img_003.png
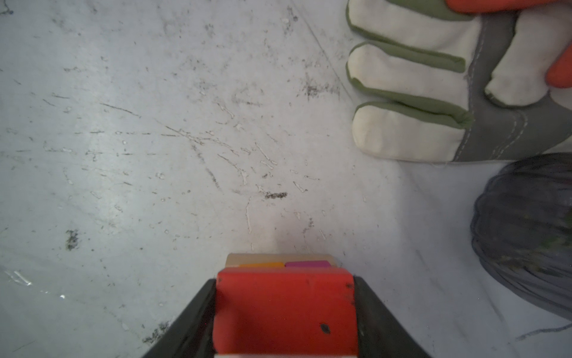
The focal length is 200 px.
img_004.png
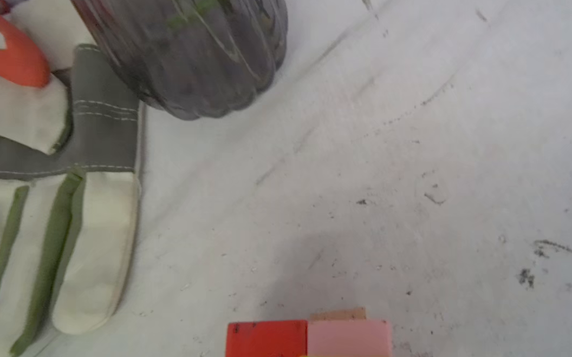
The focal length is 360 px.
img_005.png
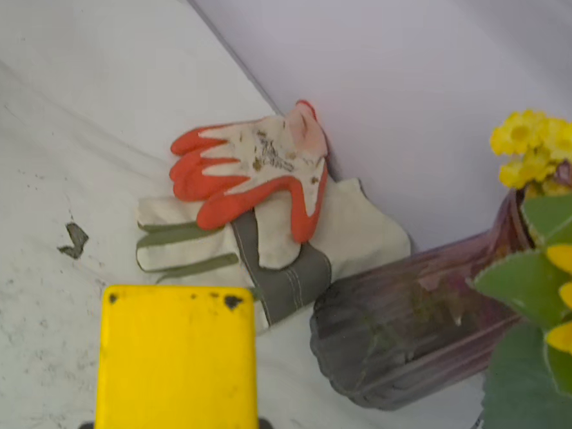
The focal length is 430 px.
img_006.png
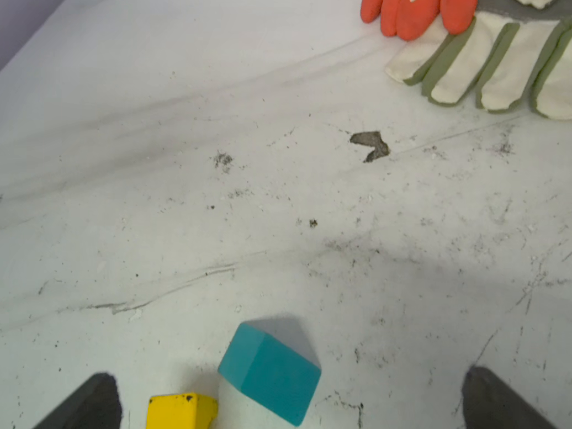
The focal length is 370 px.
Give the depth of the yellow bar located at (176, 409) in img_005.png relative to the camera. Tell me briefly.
Estimated at 7.6 centimeters.

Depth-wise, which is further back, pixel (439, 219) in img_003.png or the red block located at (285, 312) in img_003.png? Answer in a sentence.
The farther one is pixel (439, 219) in img_003.png.

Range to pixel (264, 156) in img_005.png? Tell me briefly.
About 44.5 centimeters from the camera.

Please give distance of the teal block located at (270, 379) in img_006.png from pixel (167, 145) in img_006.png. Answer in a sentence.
They're about 21.7 centimeters apart.

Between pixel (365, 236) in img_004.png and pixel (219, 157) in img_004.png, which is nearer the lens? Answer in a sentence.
The closer one is pixel (365, 236) in img_004.png.

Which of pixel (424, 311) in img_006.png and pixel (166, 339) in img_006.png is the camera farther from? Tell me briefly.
Farther: pixel (166, 339) in img_006.png

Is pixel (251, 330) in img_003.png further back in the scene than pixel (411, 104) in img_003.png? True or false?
False

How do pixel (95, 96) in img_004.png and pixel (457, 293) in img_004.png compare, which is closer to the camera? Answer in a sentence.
Pixel (457, 293) in img_004.png is in front.

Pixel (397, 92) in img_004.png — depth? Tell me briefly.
About 21.2 centimeters.

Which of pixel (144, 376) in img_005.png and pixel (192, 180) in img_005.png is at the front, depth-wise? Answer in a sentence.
Pixel (144, 376) in img_005.png is closer to the camera.

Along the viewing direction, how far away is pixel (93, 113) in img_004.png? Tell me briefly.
Looks like 22.4 centimeters.

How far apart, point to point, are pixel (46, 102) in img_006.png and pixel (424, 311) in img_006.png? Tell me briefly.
Roughly 45.1 centimeters.

